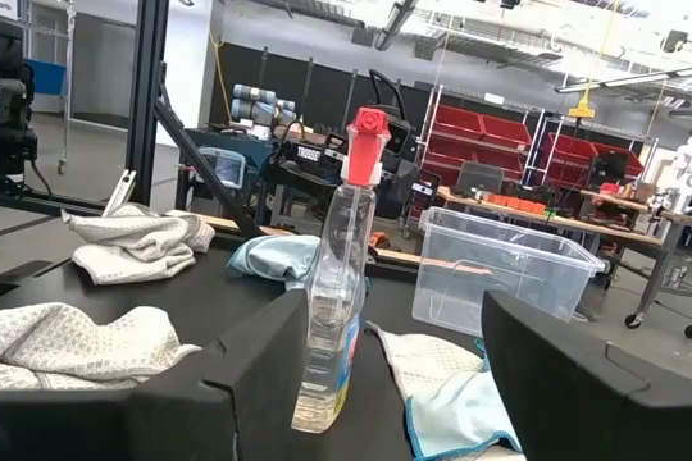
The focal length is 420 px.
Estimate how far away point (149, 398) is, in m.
0.039
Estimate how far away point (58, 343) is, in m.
0.337
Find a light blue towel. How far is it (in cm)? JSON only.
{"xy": [274, 256], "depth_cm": 63.4}
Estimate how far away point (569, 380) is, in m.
0.068
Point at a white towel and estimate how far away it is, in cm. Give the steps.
Position in the image: (144, 243)
Opposite edges: (76, 250), (213, 232)
Span in the image = √((213 − 76)² + (250 − 232)²) = 138 px
Real span ≈ 20.1 cm
Depth = focal length × real span / span in the image = 420 × 20.1 / 138 = 61.2 cm
